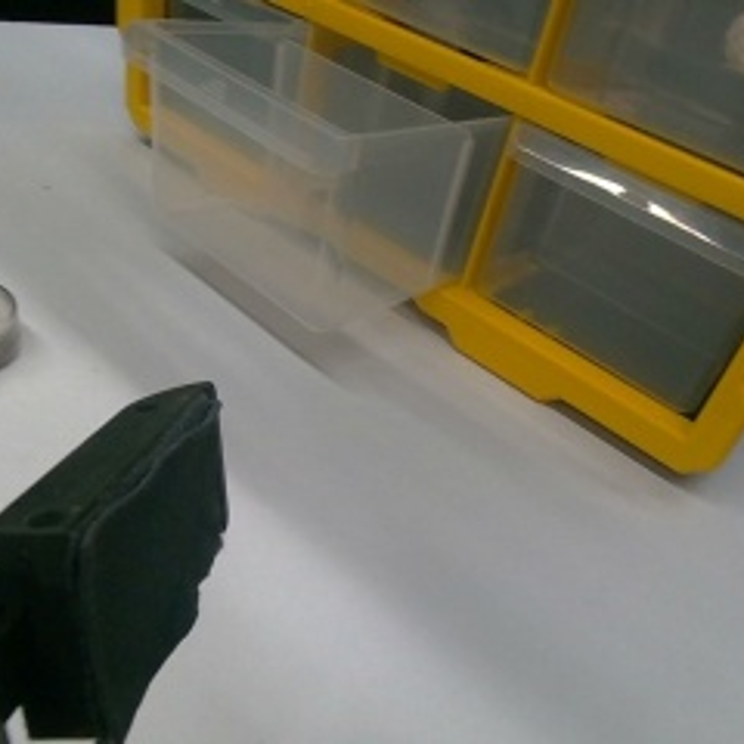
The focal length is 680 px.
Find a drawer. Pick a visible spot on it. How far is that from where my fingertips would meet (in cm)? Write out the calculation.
Where the fingertips would meet: at (492, 411), depth ≈ 11.2 cm
Drawer: at (630, 271), depth ≈ 26.9 cm
Ahead = object depth - fingertip depth = 26.9 - 11.2 = 15.7 cm
Right of the fingertips ≈ 6.8 cm
Down from the fingertips ≈ -4.7 cm
Total distance = √(ahead² + right² + down²) = √(15.7² + 6.8² + (-4.7)²) = 17.7 cm
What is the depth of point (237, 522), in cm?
20.9
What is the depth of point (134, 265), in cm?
31.1
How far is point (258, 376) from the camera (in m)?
0.269
